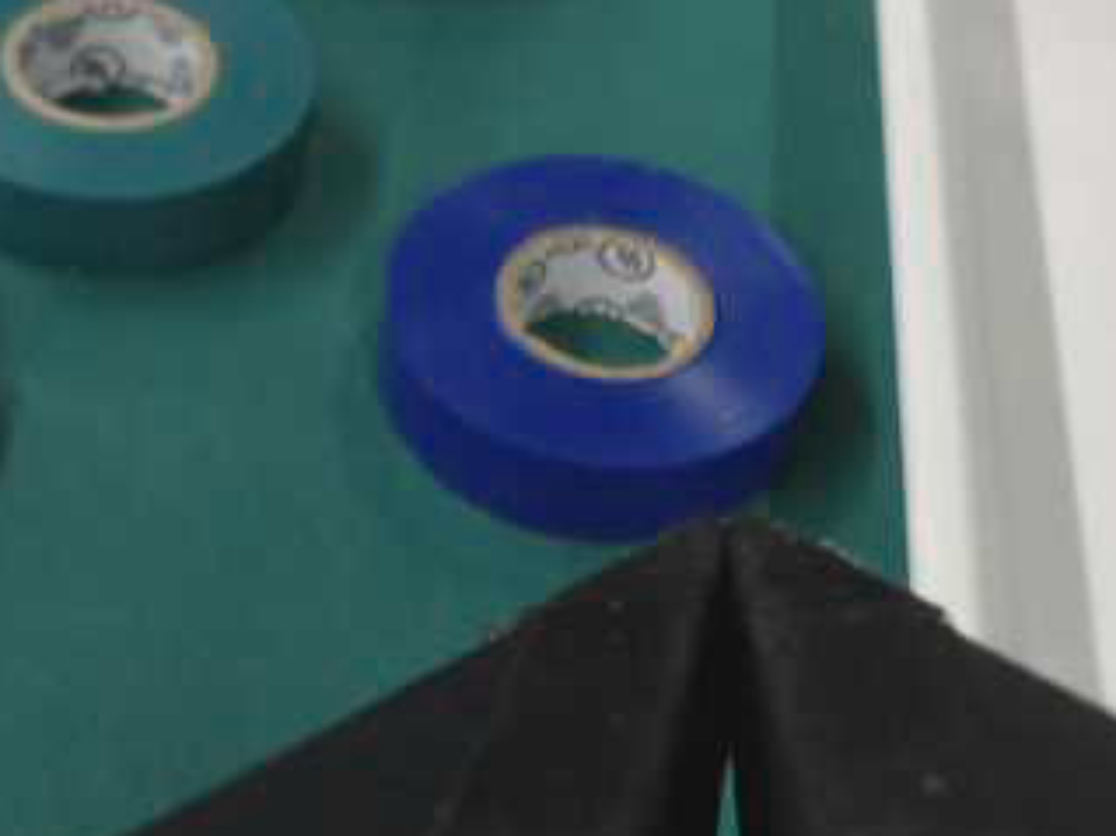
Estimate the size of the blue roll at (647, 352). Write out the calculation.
Real span ≈ 7.0 cm
Endpoints: (387, 327), (819, 370)
Apparent span = √((819 - 387)² + (370 - 327)²) = 434 px
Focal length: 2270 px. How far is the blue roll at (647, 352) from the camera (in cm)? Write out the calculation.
Distance = focal length × real span / apparent span = 2270 × 7.0 / 434 = 36.6 cm
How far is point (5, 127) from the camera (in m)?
0.374
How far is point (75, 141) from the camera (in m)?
0.375
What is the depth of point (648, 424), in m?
0.358
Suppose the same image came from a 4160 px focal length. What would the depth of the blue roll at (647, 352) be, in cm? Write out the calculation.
Distance = focal length × real span / apparent span = 4160 × 7.0 / 434 = 67.1 cm
